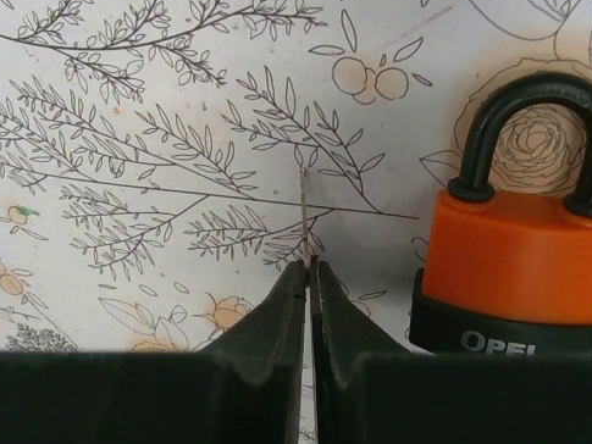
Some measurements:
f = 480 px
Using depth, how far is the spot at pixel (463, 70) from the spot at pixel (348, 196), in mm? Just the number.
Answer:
46
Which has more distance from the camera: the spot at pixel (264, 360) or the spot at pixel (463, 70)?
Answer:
spot at pixel (463, 70)
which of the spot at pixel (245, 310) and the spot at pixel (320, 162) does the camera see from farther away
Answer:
spot at pixel (245, 310)
